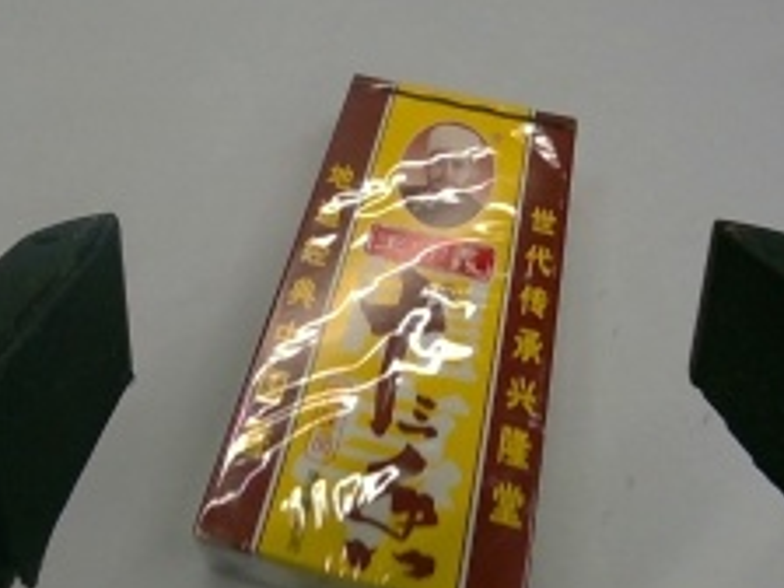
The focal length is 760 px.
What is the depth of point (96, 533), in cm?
15.4
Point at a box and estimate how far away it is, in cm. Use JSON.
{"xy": [369, 505], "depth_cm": 13.6}
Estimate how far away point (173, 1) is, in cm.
25.1
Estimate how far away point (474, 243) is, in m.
0.169
